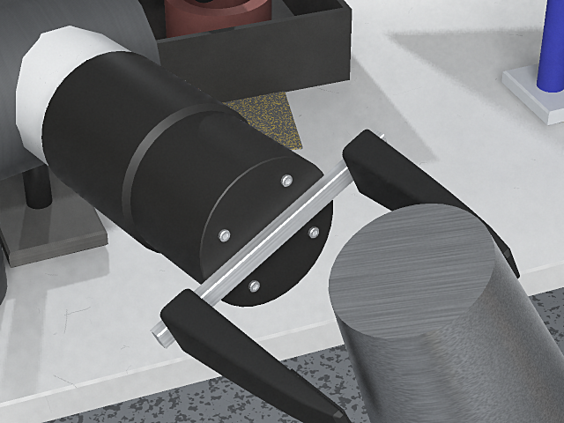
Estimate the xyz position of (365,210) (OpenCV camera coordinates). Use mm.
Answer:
(69, -1, 1121)

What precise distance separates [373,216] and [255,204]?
582 mm

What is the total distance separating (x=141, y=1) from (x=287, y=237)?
0.908m

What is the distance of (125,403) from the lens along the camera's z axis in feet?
6.305

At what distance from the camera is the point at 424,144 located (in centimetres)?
120.0

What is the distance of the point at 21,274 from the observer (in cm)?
105.3

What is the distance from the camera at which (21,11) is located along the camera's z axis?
65.4cm

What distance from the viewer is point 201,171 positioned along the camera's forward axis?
0.539 metres

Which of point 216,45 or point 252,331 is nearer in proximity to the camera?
point 252,331

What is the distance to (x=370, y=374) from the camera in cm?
44.5

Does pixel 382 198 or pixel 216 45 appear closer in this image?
pixel 382 198

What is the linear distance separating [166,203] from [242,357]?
8.4 centimetres

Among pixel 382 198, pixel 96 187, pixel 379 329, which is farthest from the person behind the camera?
pixel 96 187

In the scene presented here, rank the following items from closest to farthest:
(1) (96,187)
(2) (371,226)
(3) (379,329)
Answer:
(3) (379,329) < (2) (371,226) < (1) (96,187)

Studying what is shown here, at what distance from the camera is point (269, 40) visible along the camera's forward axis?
123.4cm

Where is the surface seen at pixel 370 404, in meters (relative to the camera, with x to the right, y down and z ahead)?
(0.030, 0.066, 0.463)

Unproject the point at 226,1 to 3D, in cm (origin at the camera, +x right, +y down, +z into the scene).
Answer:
(-5.7, -21.4, 137.8)

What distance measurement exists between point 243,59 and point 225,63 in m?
0.018

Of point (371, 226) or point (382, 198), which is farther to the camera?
point (382, 198)

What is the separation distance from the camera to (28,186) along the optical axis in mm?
1083

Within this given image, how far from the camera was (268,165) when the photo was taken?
0.535 m

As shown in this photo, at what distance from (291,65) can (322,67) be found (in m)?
0.032

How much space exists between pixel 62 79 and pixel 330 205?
0.472 feet
